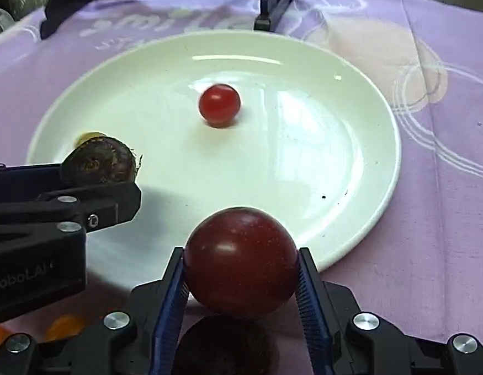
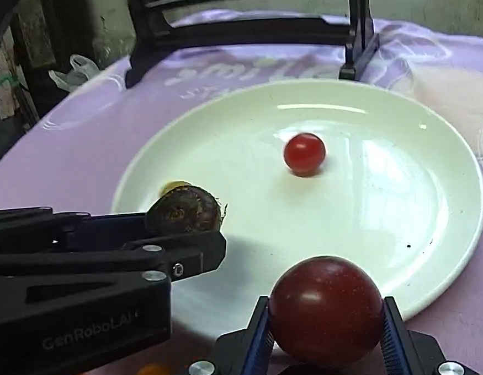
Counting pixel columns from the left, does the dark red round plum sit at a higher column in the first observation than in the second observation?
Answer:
no
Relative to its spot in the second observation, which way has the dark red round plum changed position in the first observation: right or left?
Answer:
left
